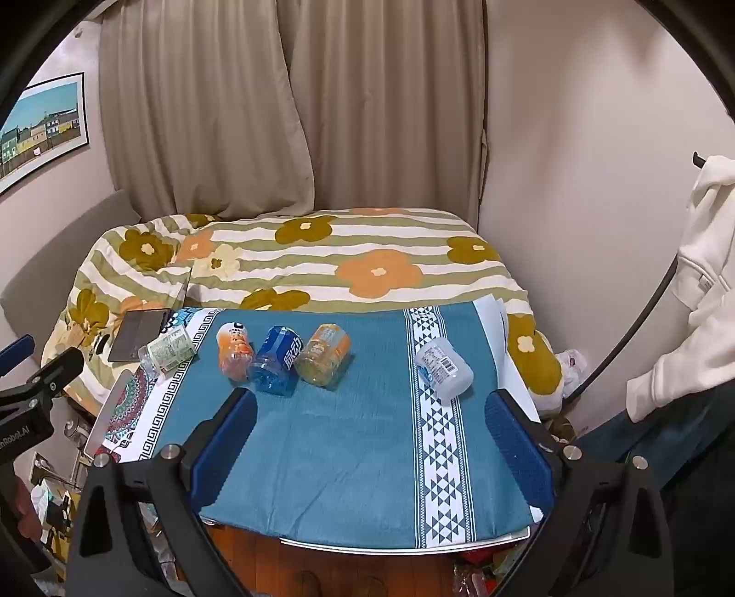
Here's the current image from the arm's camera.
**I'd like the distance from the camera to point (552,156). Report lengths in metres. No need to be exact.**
Somewhere near 0.74 meters.

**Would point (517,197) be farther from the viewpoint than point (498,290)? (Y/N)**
Y

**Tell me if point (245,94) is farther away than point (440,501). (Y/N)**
Y

